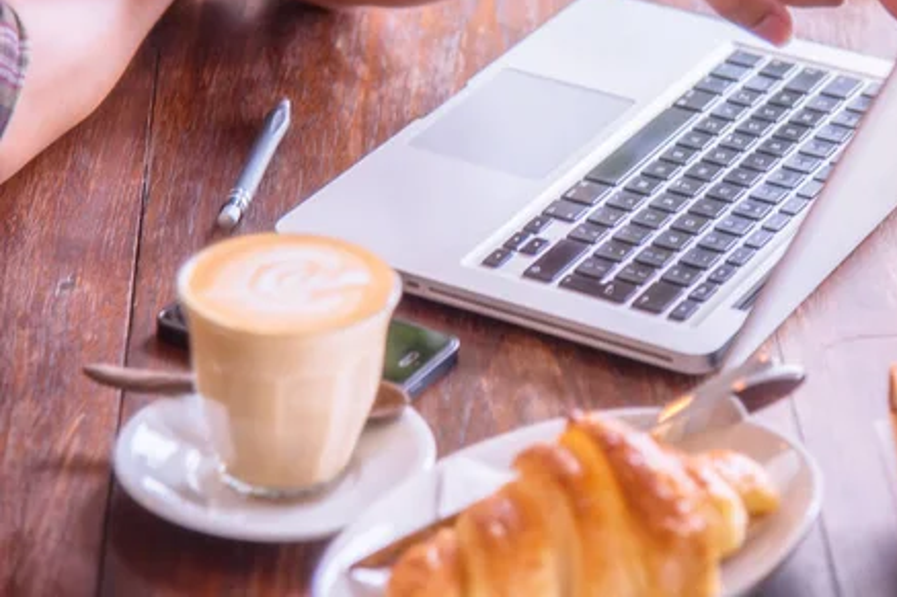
The width across the coffee cup located at [286, 353] works out to eight centimetres.
Measured end to end, the smartphone located at [401, 349] is approximately fourteen centimetres.
The estimate for the length of the white saucer located at [216, 509] is thirteen centimetres.
